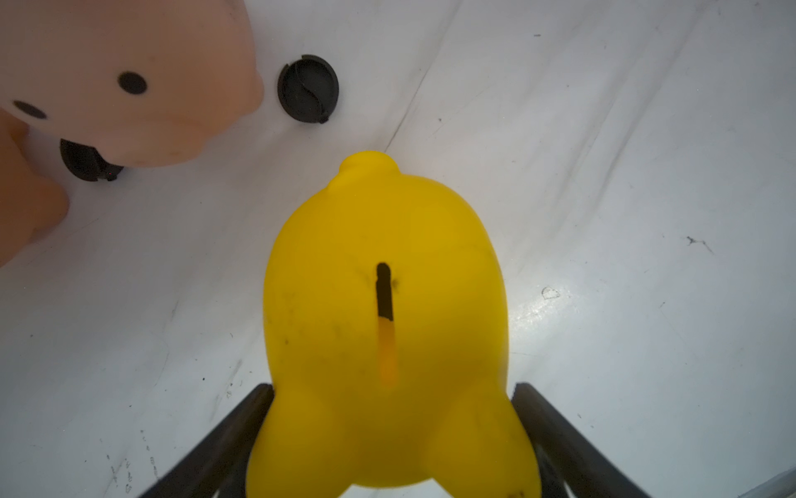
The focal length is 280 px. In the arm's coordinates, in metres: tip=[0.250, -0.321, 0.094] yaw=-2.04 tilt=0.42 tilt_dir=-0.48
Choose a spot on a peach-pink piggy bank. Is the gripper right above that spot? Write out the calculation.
Peach-pink piggy bank: at (134, 78)
Where the gripper would land: (394, 400)
Error right in the image ≈ -0.088 m
Error up in the image ≈ 0.103 m
Image right, in the arm's axes = (cos(yaw), sin(yaw)) = (cos(-2.04), sin(-2.04)) = (-0.452, -0.892)
Image up, in the arm's axes = (-sin(yaw), cos(yaw)) = (0.892, -0.452)
Move = error right · image right + error up · image up = -0.088 · (-0.452, -0.892) + 0.103 · (0.892, -0.452) = (0.132, 0.032) m
Goal = tip + move = (0.250, -0.321) + (0.132, 0.032) = (0.382, -0.289) m
Distance to move = √(0.132² + 0.032²) = 0.136 m
Lined up (within 0.02 m)? 0.136 ≥ 0.02, so no
